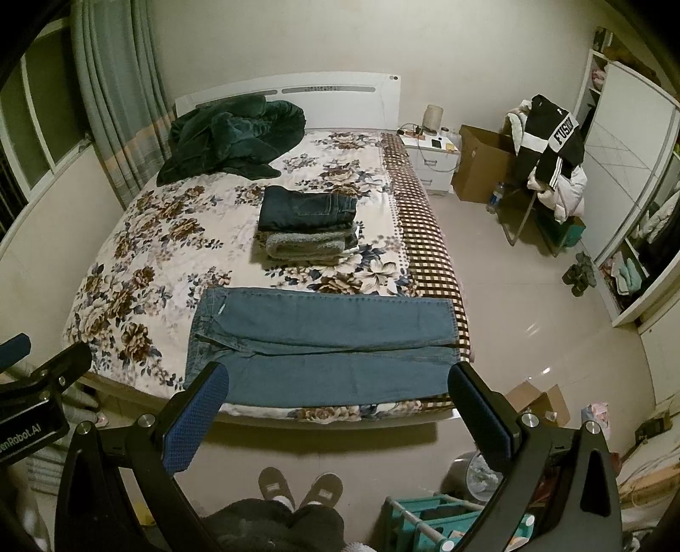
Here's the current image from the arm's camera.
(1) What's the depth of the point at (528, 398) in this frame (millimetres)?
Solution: The depth is 1097 millimetres.
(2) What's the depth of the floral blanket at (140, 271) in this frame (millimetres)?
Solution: The depth is 913 millimetres.
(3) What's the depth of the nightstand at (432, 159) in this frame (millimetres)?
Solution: The depth is 1823 millimetres.
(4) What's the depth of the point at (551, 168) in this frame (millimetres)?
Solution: The depth is 1191 millimetres.
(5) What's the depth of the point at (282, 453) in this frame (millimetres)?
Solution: The depth is 1046 millimetres.
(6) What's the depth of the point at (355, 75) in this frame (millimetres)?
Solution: The depth is 1437 millimetres.
